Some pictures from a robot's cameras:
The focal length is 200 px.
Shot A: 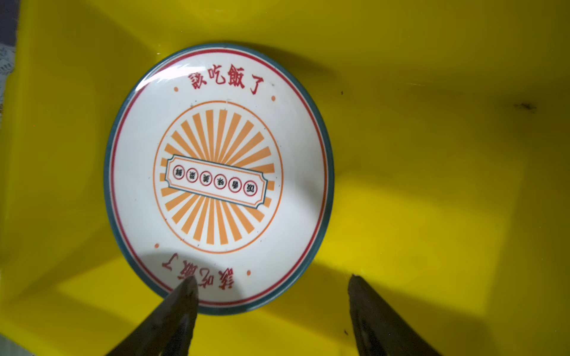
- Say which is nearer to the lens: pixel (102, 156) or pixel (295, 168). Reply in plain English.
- Looking at pixel (102, 156) and pixel (295, 168), the camera sits closer to pixel (295, 168).
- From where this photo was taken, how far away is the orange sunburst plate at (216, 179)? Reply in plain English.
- Seen from the camera, the orange sunburst plate at (216, 179) lies at a depth of 6.8 in.
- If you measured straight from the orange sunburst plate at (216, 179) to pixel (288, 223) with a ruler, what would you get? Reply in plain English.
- distance from the orange sunburst plate at (216, 179) to pixel (288, 223) is roughly 2.8 in
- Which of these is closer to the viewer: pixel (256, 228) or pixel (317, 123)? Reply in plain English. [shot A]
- Of pixel (256, 228) and pixel (317, 123), the one in front from the camera's view is pixel (317, 123).
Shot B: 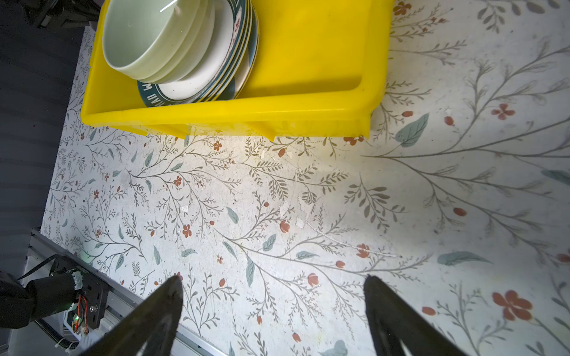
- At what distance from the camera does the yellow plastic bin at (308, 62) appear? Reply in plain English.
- The yellow plastic bin at (308, 62) is at a depth of 9.0 in.
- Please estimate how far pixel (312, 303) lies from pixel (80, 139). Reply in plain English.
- Pixel (80, 139) lies at a distance from pixel (312, 303) of about 24.0 in.
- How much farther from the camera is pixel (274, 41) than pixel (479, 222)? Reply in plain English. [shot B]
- Measured from the camera, pixel (274, 41) sits behind pixel (479, 222) by 4.0 in.
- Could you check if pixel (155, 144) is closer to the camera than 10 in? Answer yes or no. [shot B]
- No
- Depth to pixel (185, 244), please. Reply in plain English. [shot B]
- From where the picture was taken, pixel (185, 244) is about 11.2 in away.
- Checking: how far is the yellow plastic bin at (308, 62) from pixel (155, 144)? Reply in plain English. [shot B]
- The direct distance between the yellow plastic bin at (308, 62) and pixel (155, 144) works out to 11.1 in.
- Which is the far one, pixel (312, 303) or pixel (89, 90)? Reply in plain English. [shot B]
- In terms of distance to the camera, between pixel (312, 303) and pixel (89, 90) the larger belongs to pixel (89, 90).
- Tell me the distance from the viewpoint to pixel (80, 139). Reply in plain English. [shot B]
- The camera sees pixel (80, 139) at a depth of 18.9 in.
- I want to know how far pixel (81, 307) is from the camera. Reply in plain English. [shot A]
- In camera coordinates, pixel (81, 307) has a depth of 6.0 in.
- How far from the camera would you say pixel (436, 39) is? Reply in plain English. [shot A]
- Measured from the camera, pixel (436, 39) is 4.2 in away.
